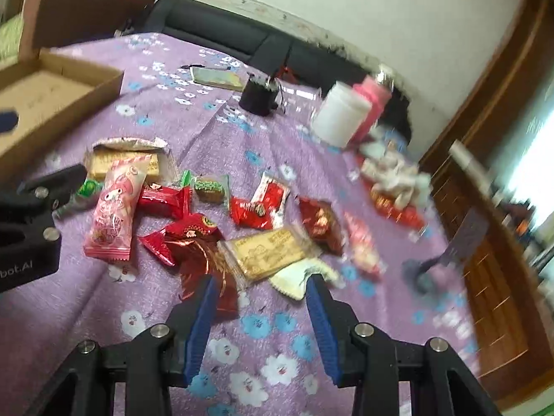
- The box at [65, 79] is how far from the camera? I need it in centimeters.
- The camera is 27.1 centimeters from the box at [65, 79].
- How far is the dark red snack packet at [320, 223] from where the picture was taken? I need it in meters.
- Close to 0.260 meters.
